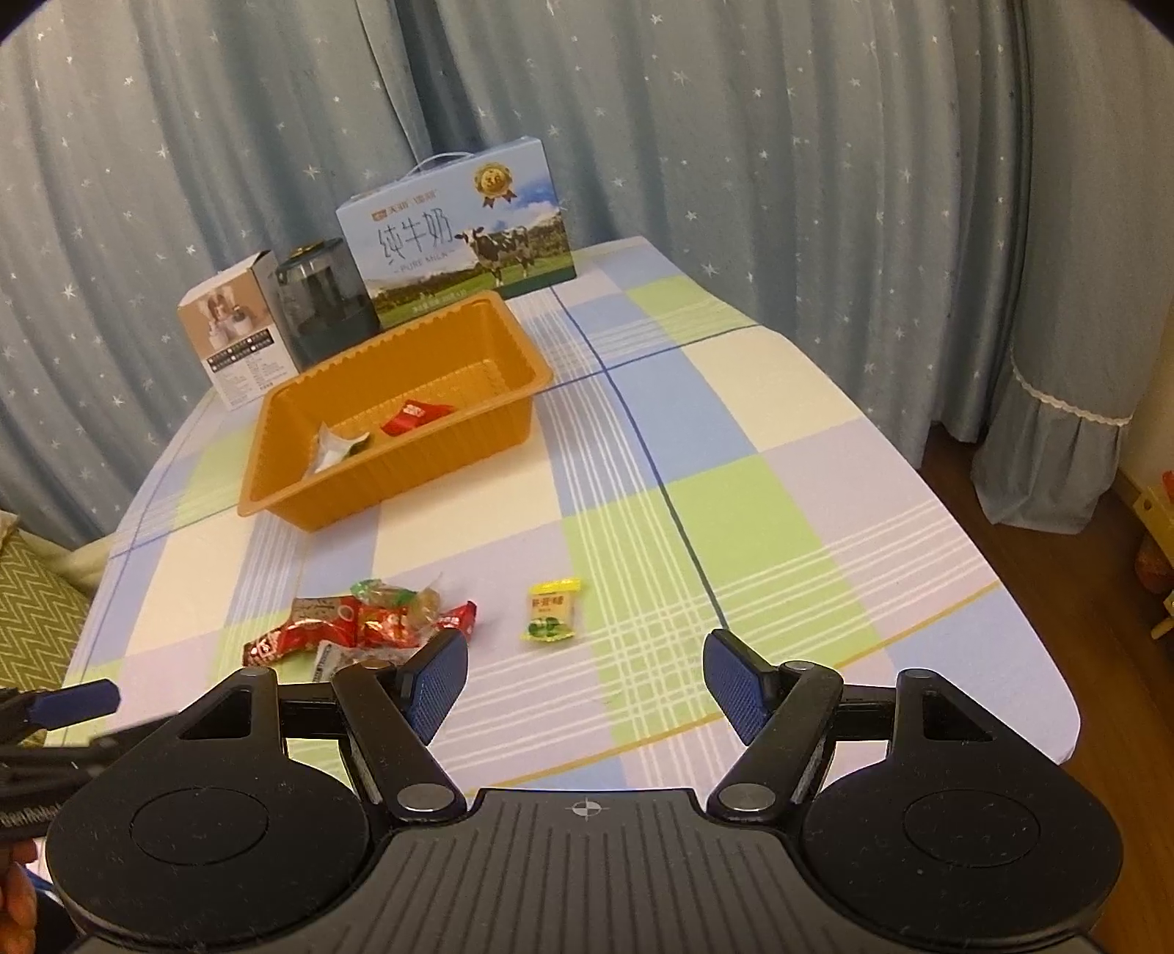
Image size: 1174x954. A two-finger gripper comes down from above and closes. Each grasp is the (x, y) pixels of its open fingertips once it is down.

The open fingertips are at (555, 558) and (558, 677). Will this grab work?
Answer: Yes

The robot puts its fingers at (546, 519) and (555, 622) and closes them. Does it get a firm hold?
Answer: No

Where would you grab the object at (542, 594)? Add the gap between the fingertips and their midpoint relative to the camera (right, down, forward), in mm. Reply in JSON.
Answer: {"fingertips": [[503, 621], [607, 604]], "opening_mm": 63, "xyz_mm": [-18, 61, 316]}

